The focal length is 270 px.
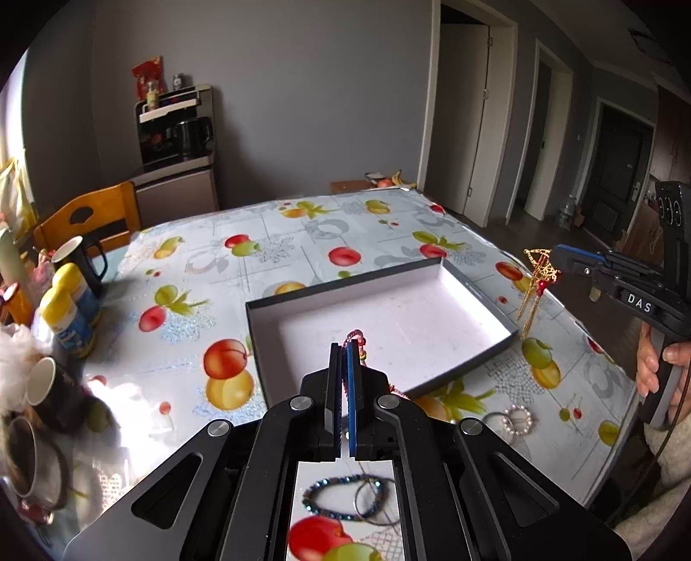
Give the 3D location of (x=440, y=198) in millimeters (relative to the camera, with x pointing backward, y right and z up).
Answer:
(-2294, 888, 813)

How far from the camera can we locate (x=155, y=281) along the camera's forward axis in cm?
38.7

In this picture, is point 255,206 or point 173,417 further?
point 255,206

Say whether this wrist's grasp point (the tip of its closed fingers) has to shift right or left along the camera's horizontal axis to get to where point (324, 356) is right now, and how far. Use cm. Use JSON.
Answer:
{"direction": "left", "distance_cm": 2.4}

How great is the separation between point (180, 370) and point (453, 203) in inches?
103.33

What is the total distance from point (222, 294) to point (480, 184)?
2479 mm

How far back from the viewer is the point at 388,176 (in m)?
1.61

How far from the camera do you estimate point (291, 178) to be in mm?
1400

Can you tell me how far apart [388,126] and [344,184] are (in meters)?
0.47

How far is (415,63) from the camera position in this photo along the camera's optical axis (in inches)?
45.44

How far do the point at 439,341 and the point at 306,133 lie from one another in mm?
1351

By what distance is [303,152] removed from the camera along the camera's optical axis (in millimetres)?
1329

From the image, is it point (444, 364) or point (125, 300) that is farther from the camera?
point (125, 300)

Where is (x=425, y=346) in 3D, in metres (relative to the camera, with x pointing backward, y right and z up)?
(-0.307, 0.096, -0.074)

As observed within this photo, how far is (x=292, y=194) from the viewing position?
146.5 cm

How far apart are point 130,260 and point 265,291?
35.4 cm

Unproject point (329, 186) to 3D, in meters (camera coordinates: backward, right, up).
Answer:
(-1.521, -0.098, 0.593)

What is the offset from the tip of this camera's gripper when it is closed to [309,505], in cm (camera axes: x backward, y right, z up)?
(-3.6, -3.0, -15.2)

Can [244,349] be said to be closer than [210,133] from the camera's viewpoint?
Yes

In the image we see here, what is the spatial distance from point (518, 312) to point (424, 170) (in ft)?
5.20

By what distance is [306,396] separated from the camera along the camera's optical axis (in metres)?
0.08

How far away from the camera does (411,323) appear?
335 millimetres

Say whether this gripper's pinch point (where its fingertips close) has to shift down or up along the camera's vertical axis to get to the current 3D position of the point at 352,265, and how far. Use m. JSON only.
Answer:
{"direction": "up", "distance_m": 0.068}

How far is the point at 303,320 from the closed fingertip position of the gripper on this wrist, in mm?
210

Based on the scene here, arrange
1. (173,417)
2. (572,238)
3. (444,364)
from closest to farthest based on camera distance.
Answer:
1. (173,417)
2. (444,364)
3. (572,238)

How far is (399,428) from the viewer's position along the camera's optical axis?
0.07m

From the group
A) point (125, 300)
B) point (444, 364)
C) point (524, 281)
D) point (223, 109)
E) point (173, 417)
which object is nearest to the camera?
point (173, 417)
